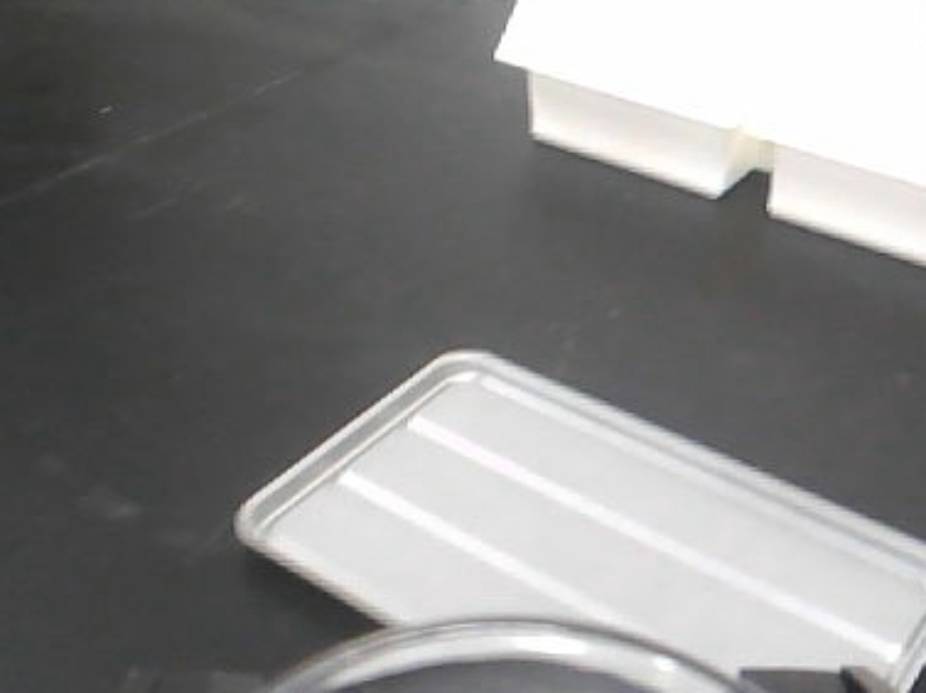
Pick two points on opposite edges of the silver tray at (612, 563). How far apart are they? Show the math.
Actual size ≈ 23.5 cm
Edge pixels: (328, 441), (906, 689)
Size in pixels = √((906 - 328)² + (689 - 441)²) = 629 px
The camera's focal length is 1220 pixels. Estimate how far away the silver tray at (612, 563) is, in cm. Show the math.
Depth = focal length × actual size / size in pixels = 1220 × 23.5 / 629 = 45.6 cm
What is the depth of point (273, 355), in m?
0.56
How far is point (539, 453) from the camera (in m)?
0.50
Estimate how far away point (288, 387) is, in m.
0.54
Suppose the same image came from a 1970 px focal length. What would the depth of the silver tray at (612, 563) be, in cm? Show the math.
Depth = focal length × actual size / size in pixels = 1970 × 23.5 / 629 = 73.6 cm
